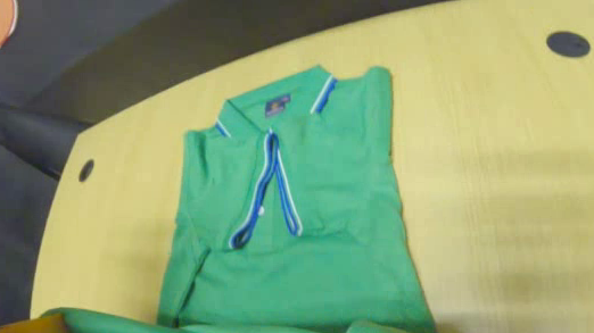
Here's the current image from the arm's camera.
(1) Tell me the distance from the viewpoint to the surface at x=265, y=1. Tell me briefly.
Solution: It's about 0.464 meters away.
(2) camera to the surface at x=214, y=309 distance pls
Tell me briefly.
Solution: 0.335 meters.
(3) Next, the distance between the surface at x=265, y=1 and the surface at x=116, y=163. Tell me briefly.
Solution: It's about 0.410 meters.
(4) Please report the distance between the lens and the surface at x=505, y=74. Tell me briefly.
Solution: 0.345 meters.
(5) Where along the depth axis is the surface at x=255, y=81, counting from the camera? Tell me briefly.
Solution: I'd estimate 0.544 meters.
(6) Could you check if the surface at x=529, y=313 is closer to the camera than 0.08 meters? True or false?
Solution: False
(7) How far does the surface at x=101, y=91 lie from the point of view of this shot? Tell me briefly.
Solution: 0.645 meters.
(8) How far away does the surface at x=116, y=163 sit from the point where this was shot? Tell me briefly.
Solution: 0.621 meters or so.
